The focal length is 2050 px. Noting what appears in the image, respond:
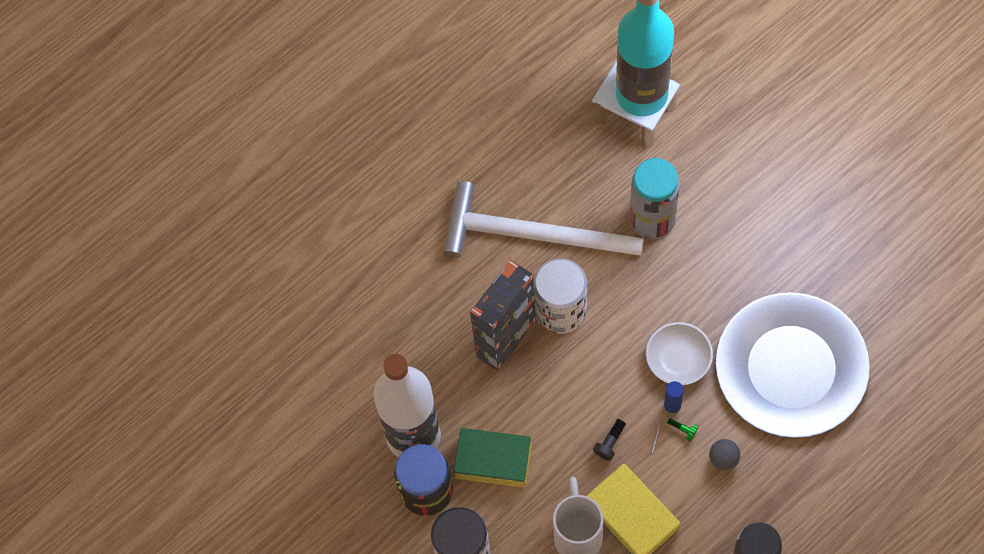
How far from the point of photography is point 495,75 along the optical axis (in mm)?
3056

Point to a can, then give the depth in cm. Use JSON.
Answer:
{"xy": [560, 295], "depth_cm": 280.6}

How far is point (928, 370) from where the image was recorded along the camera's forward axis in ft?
9.387

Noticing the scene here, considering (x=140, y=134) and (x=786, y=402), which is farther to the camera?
(x=140, y=134)

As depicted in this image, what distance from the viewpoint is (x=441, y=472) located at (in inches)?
107.10

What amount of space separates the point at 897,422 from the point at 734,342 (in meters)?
0.249

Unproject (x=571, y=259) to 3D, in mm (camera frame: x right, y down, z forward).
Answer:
(113, -25, 2943)

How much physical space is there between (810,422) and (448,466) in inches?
19.97

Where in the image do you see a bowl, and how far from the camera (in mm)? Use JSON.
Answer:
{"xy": [679, 353], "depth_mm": 2881}

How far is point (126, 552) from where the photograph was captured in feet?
9.226

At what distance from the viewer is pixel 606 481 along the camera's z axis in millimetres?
2787

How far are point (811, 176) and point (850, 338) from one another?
10.13 inches

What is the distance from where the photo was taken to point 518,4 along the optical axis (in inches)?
121.96

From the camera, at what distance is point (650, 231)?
291.8cm

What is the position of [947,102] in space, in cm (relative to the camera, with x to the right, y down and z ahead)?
(66.8, -25.6, 301.0)

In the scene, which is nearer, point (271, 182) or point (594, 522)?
point (594, 522)

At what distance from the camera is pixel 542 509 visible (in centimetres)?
281.1

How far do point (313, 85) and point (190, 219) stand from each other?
275mm
